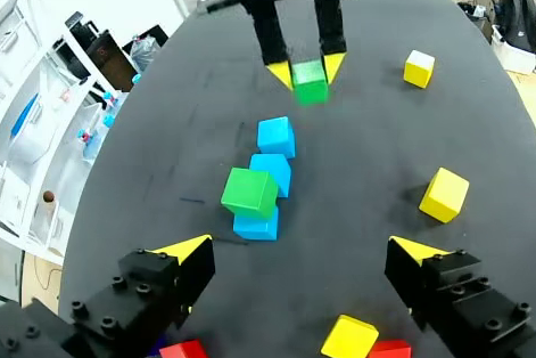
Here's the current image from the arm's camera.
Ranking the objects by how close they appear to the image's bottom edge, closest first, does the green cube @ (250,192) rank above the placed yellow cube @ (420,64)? yes
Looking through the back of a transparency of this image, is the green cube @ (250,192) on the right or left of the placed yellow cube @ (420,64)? right
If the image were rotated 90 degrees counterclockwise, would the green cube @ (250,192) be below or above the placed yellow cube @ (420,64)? below
